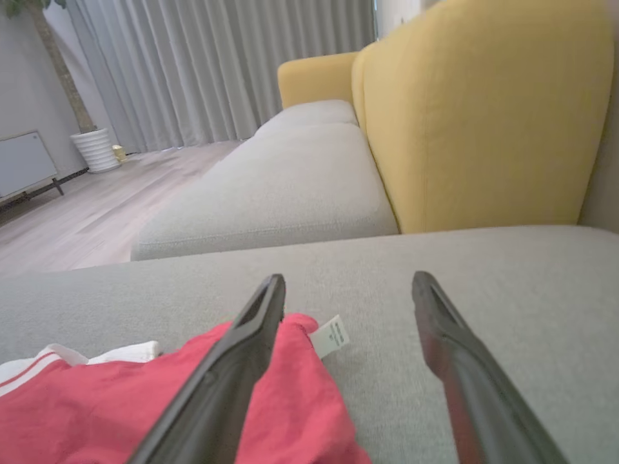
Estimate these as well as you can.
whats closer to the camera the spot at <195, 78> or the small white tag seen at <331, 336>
small white tag seen at <331, 336>
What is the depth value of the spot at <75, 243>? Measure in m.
1.708
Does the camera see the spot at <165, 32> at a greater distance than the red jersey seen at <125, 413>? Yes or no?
Yes
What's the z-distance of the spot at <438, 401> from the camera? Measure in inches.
8.1
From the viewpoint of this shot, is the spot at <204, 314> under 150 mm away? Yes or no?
No
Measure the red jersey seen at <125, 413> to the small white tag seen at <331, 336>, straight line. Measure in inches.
5.6
